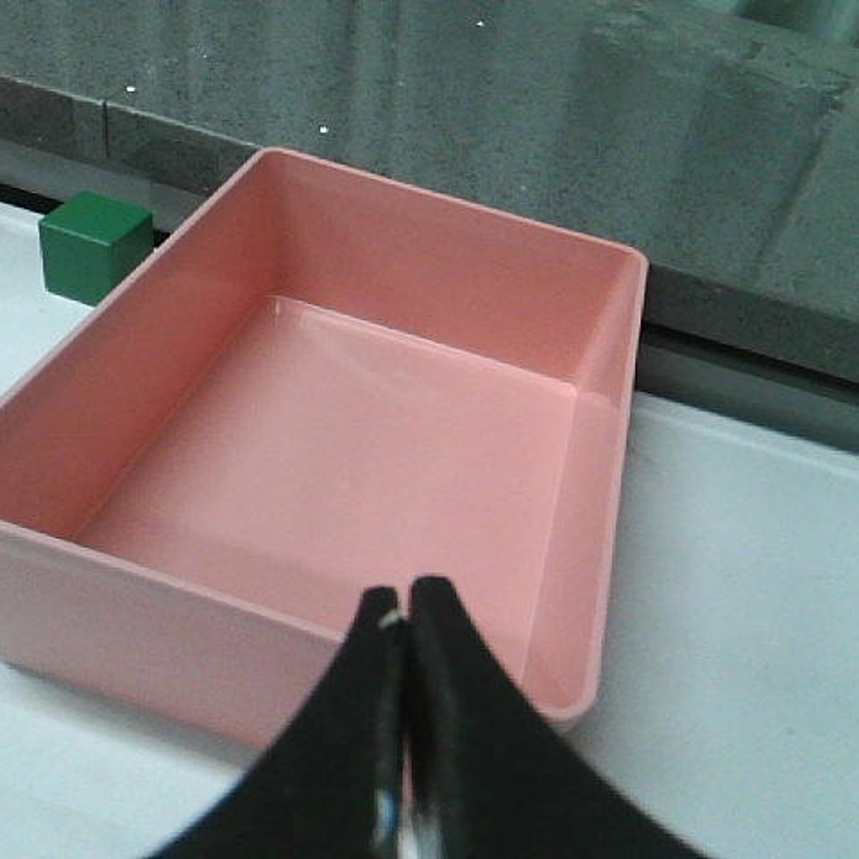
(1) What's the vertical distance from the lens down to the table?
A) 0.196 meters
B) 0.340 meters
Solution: B
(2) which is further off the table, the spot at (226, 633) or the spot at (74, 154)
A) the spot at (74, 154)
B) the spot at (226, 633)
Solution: B
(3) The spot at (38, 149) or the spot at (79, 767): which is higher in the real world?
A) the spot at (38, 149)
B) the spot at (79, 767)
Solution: A
